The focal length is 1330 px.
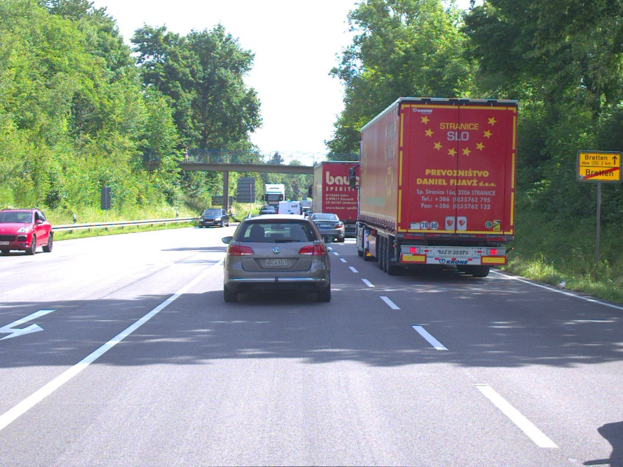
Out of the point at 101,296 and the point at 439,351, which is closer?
the point at 439,351

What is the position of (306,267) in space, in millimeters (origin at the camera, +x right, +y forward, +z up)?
(-80, 20716, -530)

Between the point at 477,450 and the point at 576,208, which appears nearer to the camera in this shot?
the point at 477,450

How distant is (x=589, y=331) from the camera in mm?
17213

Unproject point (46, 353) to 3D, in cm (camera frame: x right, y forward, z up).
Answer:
(-291, 1461, -131)

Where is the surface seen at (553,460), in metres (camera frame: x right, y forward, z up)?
(1.52, 8.38, -1.41)

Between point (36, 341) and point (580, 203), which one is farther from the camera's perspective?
point (580, 203)

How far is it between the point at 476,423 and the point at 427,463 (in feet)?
5.36

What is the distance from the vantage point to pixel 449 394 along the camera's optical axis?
37.3ft

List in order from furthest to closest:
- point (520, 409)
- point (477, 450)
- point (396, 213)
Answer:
1. point (396, 213)
2. point (520, 409)
3. point (477, 450)

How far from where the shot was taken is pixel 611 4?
26712 millimetres

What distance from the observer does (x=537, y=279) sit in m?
30.5

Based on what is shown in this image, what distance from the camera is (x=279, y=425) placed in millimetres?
9779

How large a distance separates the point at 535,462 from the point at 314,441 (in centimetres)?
158

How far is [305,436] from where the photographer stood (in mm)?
9148

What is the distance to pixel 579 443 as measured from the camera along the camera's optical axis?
906 cm

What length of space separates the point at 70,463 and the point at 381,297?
15.4 meters

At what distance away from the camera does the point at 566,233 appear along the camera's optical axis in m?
45.3

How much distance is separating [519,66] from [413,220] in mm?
22997

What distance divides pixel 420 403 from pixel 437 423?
0.95 m

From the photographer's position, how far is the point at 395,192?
33163 millimetres

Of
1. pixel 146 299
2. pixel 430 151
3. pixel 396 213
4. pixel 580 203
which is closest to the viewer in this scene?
pixel 146 299

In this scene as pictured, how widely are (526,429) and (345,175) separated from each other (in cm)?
5901
